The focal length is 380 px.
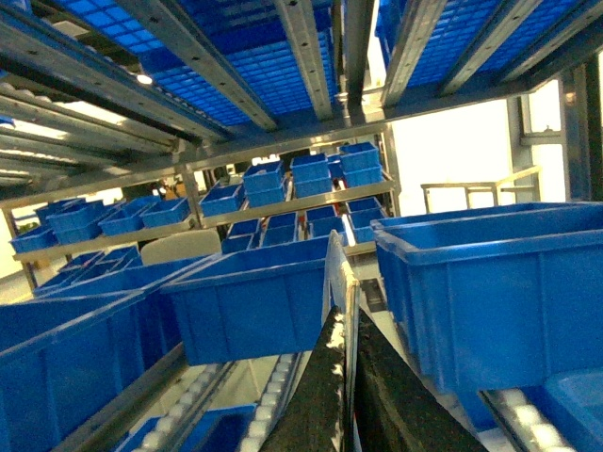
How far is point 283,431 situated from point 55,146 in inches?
37.13

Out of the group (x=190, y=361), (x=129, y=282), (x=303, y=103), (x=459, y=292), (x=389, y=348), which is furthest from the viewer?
(x=129, y=282)

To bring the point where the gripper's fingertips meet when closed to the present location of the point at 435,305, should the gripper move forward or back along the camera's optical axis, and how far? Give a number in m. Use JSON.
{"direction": "forward", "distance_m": 0.320}

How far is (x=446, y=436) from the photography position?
0.198 feet

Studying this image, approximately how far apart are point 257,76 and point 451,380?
0.58 meters

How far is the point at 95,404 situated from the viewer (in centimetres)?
56.0

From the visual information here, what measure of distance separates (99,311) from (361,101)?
70.2cm

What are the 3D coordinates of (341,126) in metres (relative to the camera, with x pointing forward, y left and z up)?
(0.945, -0.071, 0.267)

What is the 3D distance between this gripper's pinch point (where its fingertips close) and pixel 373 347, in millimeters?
21

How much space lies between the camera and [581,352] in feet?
1.38

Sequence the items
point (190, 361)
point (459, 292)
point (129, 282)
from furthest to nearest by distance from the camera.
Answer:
point (129, 282)
point (190, 361)
point (459, 292)

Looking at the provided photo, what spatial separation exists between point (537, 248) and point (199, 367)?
614 millimetres

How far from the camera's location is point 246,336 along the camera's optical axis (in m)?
0.71

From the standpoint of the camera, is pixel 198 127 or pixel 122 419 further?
pixel 198 127

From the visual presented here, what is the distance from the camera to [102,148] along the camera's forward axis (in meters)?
0.92

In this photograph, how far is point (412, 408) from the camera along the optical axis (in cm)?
6.5

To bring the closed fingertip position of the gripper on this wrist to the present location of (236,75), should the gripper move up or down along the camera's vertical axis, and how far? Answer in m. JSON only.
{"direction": "up", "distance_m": 0.286}

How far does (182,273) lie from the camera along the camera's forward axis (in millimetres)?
847

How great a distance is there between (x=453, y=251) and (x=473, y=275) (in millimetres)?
36

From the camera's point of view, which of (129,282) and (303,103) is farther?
(129,282)

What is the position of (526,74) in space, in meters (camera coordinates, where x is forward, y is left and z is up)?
(0.888, -0.498, 0.374)

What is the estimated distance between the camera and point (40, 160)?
911 mm

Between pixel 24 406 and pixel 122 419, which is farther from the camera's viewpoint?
pixel 122 419

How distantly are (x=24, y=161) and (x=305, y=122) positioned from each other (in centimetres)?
66.5

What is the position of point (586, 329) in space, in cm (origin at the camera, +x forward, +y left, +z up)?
(41.8, -30.1, -10.5)

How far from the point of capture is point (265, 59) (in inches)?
24.46

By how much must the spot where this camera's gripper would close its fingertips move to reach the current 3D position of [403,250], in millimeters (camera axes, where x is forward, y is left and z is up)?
(336, -95, 4)
